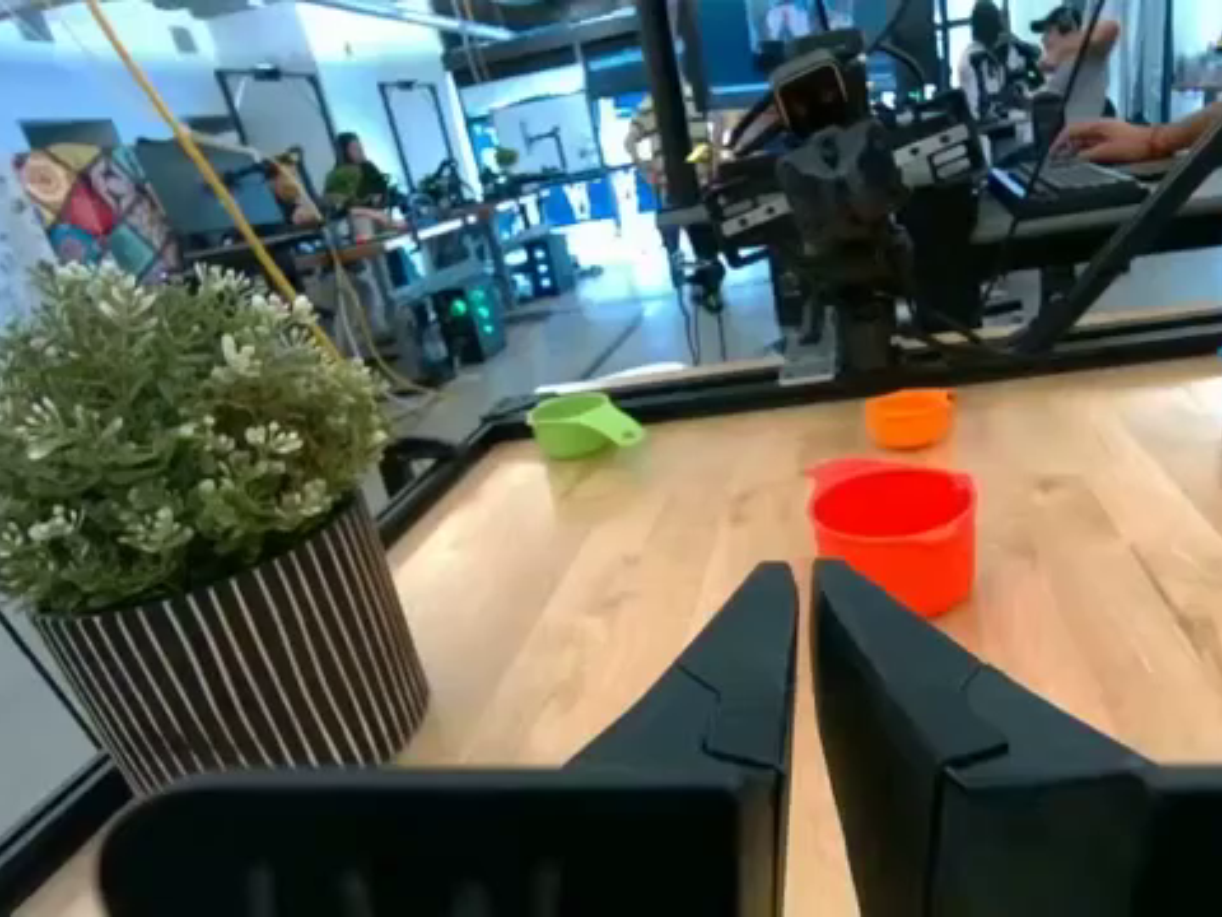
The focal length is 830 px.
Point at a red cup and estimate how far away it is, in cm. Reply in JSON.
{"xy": [889, 510], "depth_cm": 46.2}
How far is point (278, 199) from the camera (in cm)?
409.7
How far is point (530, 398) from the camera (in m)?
0.852
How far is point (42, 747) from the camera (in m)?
1.946
